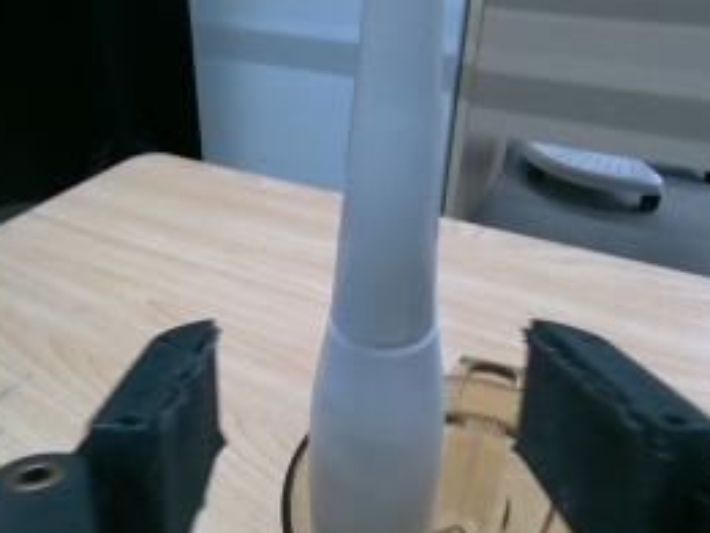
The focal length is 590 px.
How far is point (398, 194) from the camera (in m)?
0.07
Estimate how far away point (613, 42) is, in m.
1.11
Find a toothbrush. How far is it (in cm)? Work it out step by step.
Pixel: (379, 395)
Opposite edges: (327, 324), (436, 324)
Size in the image = 436 - 327 = 109 px
Physical size ~ 1.6 cm
Depth = focal length * physical size / size in the image = 590 * 1.6 / 109 = 8.7 cm
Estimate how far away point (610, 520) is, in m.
0.08
